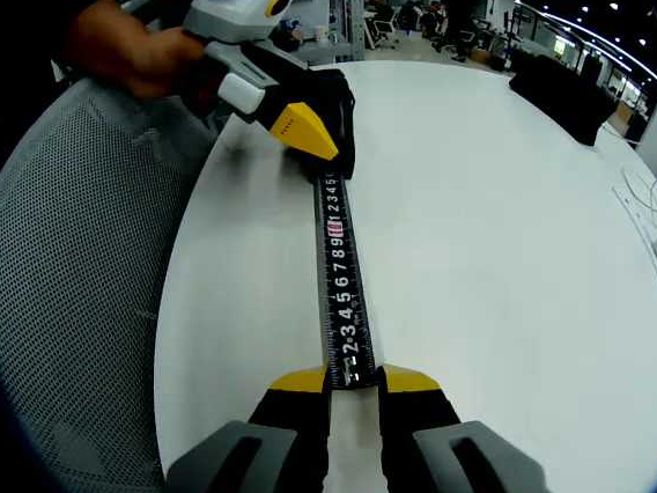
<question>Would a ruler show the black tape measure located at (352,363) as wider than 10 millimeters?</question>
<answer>Yes</answer>
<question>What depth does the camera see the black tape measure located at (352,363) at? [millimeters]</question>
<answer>Somewhere near 116 millimeters.</answer>
